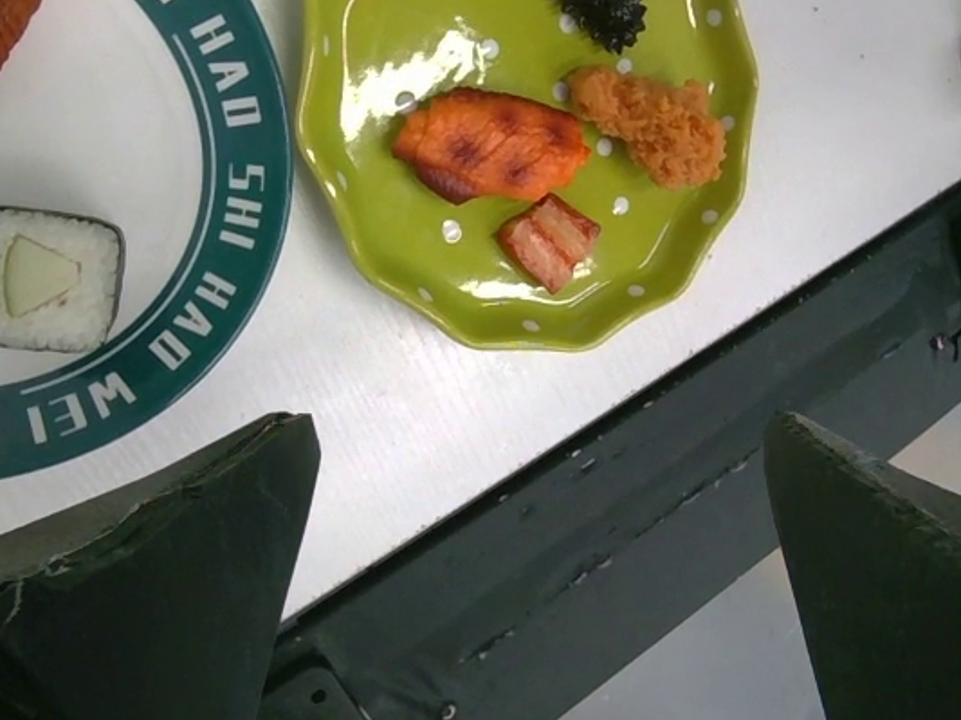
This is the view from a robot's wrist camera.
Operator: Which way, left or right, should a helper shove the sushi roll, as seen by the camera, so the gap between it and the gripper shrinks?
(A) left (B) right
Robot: B
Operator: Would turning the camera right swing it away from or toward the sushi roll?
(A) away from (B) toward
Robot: A
